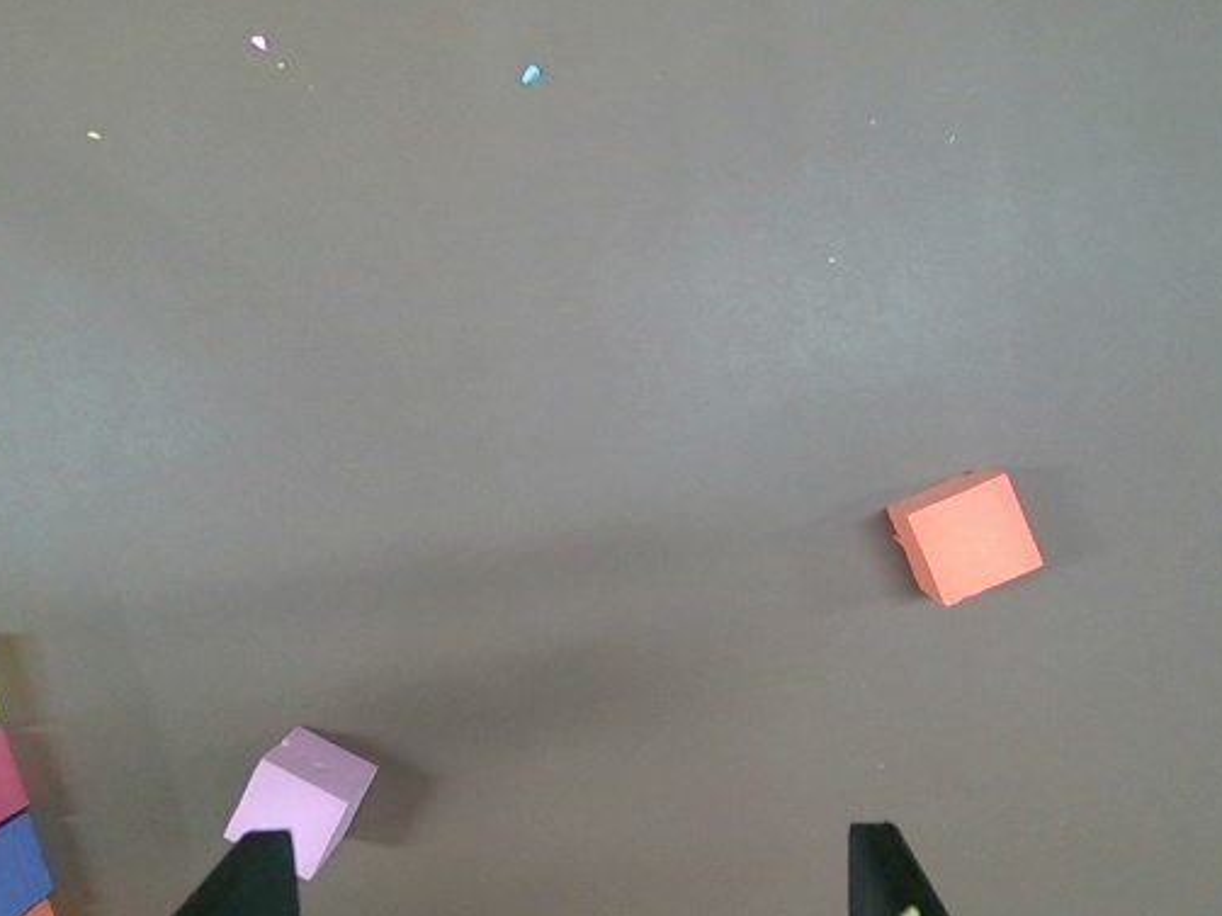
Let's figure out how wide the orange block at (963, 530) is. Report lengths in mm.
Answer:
68 mm
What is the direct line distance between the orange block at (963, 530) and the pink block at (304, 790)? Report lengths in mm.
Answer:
426 mm
